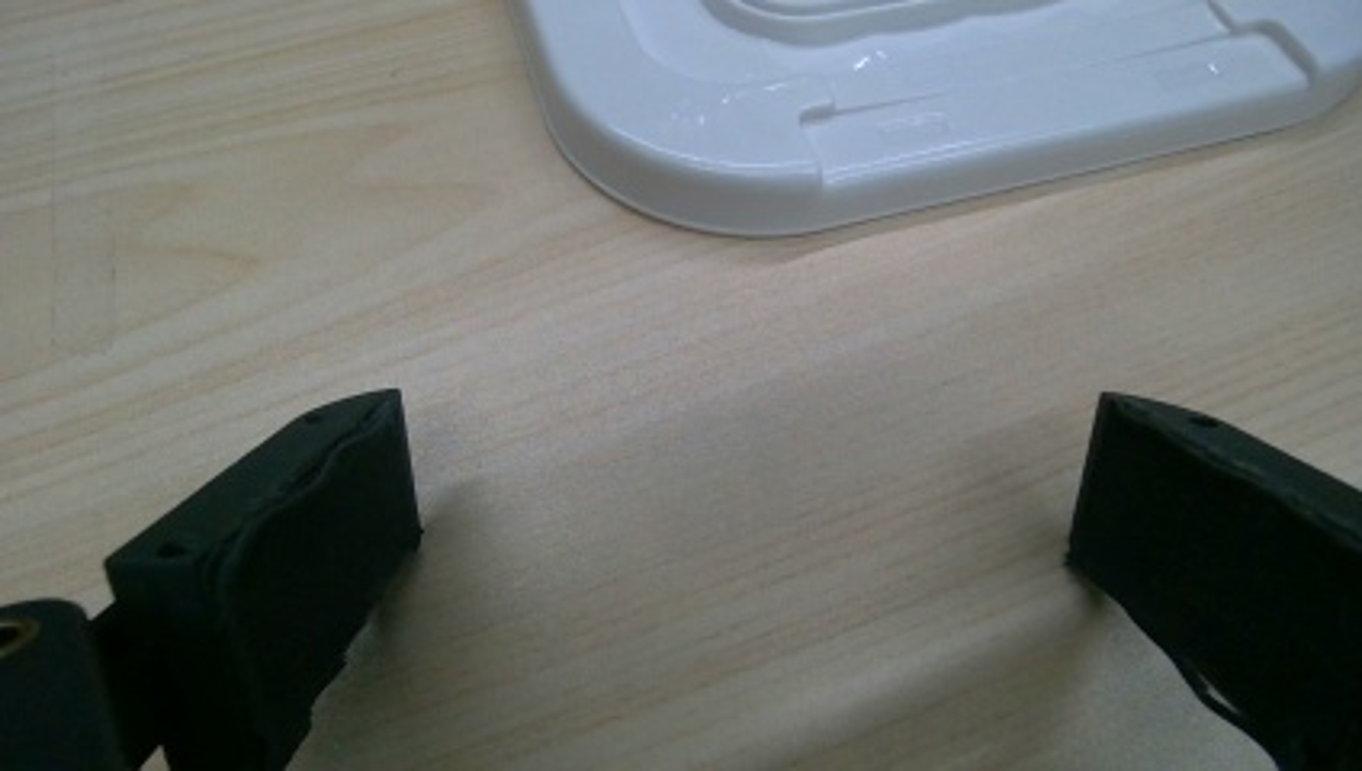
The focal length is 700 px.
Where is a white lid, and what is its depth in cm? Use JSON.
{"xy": [759, 117], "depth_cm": 11.7}
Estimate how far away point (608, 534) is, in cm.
9.9
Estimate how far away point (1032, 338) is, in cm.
11.2
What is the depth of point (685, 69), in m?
0.128
